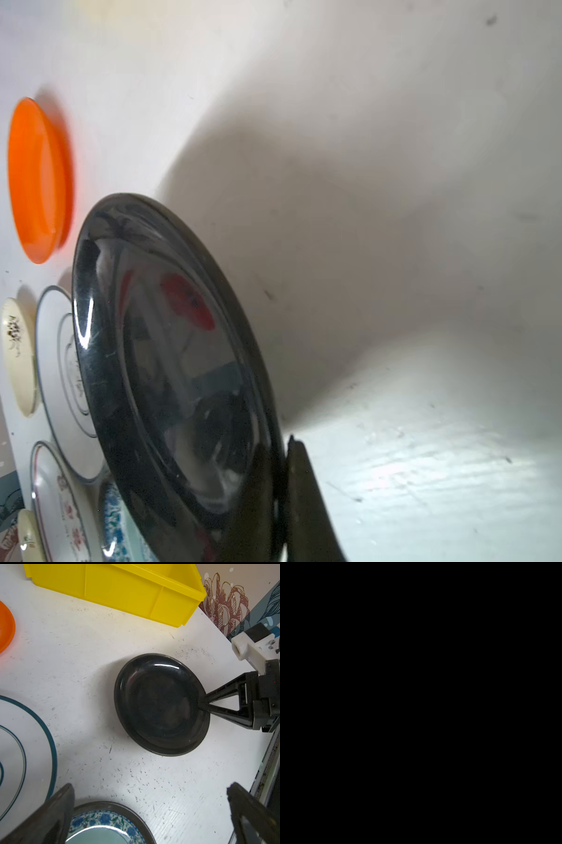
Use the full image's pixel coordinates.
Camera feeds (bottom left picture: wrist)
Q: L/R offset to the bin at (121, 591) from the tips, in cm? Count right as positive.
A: -6
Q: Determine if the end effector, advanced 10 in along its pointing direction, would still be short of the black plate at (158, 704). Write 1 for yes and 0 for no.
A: 0
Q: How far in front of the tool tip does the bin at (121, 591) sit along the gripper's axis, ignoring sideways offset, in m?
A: 0.33
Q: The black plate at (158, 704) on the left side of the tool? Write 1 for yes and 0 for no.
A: 0
